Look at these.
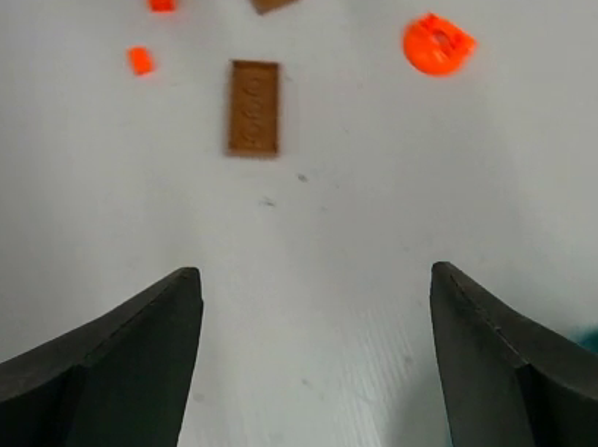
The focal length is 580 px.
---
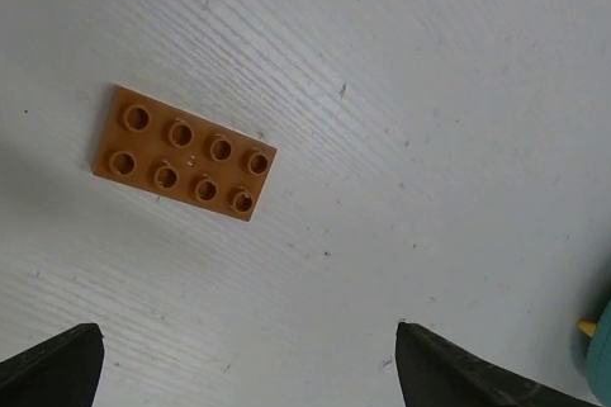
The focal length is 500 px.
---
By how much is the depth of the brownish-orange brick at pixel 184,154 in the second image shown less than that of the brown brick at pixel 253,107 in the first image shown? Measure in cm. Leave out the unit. 18.9
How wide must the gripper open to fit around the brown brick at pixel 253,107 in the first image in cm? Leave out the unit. 3.1
